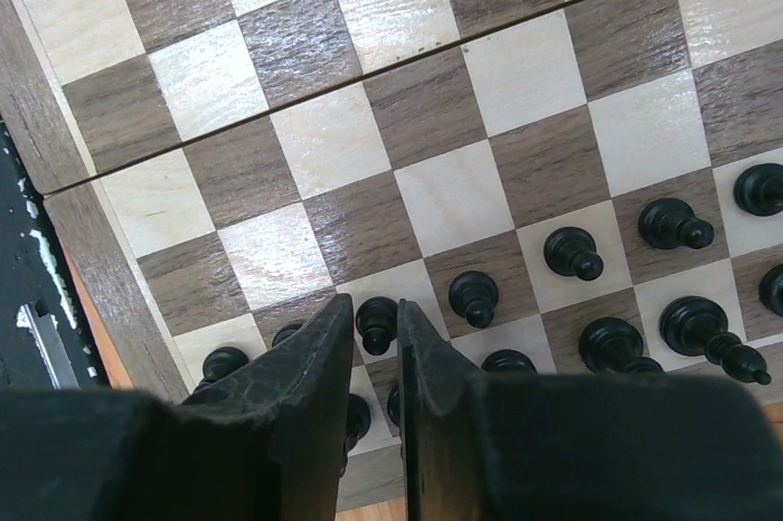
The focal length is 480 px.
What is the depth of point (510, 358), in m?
0.16
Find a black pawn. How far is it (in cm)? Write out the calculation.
Location: (376, 323)
Edge pixels: (376, 297), (376, 356)
Apparent span = 356 - 297 = 59 px
Physical span ≈ 1.9 cm
Depth = focal length * physical span / apparent span = 480 * 1.9 / 59 = 15.5 cm
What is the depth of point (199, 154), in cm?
15.3
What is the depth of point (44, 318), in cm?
19.8
